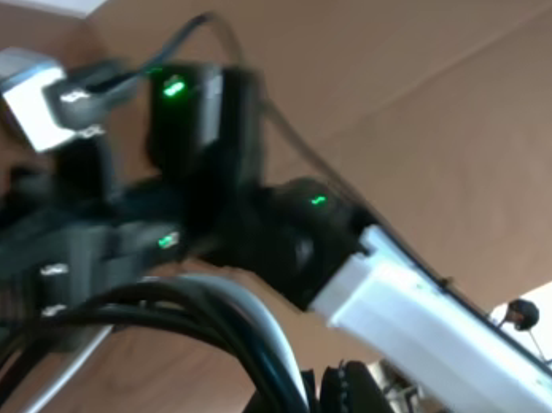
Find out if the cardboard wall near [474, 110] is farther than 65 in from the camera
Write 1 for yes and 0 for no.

0

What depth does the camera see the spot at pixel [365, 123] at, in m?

About 0.870 m.

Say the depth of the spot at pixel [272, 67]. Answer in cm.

Its depth is about 88.6 cm.

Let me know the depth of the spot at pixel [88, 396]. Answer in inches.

About 23.1 in from the camera.

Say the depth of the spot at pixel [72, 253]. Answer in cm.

23.8 cm from the camera.

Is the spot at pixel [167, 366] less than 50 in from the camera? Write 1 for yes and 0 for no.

1

